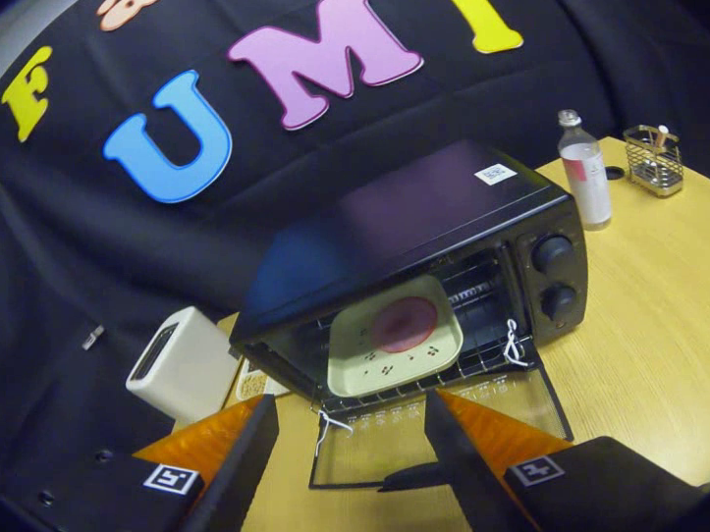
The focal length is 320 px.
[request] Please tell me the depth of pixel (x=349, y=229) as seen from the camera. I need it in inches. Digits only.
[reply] 13.1
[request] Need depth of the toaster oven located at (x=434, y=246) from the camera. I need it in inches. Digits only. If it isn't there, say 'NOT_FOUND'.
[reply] 9.3
